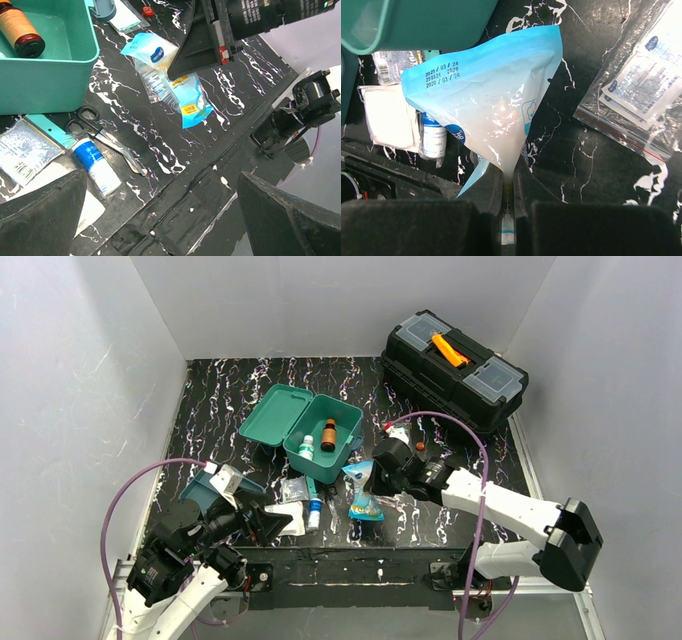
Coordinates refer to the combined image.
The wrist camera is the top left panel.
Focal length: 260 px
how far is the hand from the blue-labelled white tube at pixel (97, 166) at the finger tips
From the end effector fingertips to the blue-labelled white tube at pixel (97, 166) it is 8.9 inches.
